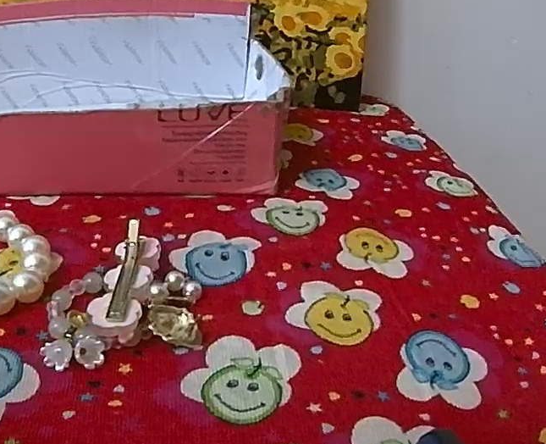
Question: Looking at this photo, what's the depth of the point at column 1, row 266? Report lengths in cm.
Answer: About 20.4 centimeters.

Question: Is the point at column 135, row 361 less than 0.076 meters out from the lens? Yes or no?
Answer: no

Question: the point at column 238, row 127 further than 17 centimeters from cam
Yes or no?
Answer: yes

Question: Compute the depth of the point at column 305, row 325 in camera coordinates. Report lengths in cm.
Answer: It's 19.2 centimeters away.

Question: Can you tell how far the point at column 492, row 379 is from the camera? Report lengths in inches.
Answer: I'd say 6.9 inches.

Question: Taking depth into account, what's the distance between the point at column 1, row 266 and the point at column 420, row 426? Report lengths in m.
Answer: Roughly 0.180 meters in a straight line.

